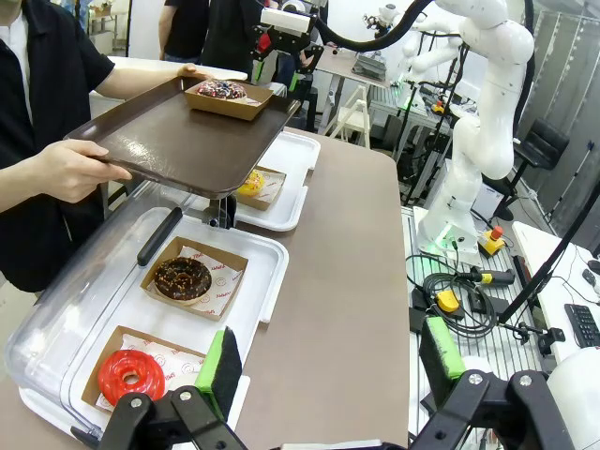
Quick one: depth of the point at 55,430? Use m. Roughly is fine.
It's about 0.31 m away.
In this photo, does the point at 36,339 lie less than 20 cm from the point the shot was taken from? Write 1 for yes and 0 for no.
0
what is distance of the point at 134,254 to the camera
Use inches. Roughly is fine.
The camera is 22 in from the point at 134,254.
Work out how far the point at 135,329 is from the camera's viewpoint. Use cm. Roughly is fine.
About 46 cm from the camera.
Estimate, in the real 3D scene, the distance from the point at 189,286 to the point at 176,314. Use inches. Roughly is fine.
My estimate is 2 in.
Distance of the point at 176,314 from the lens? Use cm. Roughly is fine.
The depth is 50 cm.
